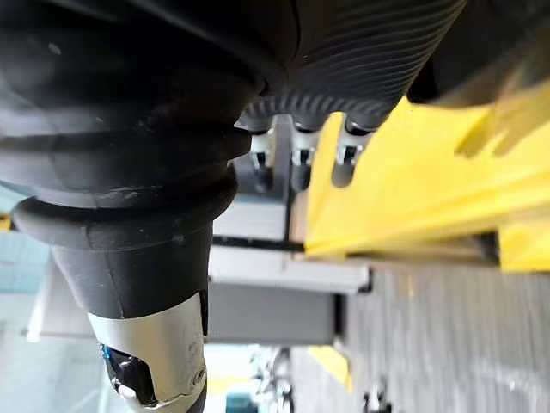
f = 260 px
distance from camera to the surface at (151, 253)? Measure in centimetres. I'd say 6.1 centimetres.
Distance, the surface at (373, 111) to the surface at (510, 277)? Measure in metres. About 1.036 metres apart.
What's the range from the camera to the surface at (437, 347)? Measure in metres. I'd estimate 1.081 metres.
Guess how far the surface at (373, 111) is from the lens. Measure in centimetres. Around 9.8 centimetres.
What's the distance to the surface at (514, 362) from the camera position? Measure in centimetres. That's 78.4 centimetres.
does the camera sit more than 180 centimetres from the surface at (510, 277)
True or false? false
